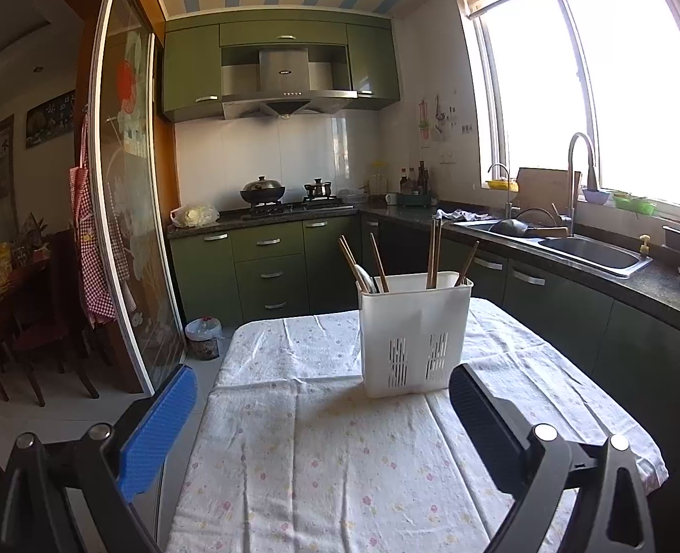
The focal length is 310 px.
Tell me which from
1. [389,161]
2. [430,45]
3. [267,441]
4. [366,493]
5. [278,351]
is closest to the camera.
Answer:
[366,493]

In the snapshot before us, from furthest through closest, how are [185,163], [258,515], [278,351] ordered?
[185,163], [278,351], [258,515]

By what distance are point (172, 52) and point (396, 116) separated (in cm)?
180.4

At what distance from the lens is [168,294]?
5.498 feet

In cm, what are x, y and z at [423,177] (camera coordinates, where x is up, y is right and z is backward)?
(69.6, 59.3, -203.5)

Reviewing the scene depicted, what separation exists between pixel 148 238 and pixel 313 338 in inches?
52.16

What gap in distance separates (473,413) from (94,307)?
5.056ft

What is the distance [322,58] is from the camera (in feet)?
6.760

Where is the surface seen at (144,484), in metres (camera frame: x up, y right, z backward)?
(-0.057, -0.052, -0.057)

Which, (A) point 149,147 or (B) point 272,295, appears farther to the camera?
(B) point 272,295

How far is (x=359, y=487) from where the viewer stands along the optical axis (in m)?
0.261

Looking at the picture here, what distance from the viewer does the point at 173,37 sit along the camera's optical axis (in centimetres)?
142.9

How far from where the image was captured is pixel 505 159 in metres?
1.537

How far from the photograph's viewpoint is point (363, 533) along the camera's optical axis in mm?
207

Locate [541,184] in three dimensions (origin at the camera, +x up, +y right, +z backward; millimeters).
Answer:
(438, 969, -1191)

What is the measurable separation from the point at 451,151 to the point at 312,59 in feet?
4.477

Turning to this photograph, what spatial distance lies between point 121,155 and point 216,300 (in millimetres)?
1147

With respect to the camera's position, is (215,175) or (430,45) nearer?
(430,45)

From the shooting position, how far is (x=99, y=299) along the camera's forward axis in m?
1.091

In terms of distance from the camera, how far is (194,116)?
1.920m

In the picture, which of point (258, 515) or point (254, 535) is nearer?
point (254, 535)

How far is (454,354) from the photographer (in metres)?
0.385

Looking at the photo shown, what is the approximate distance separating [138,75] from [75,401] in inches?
74.93
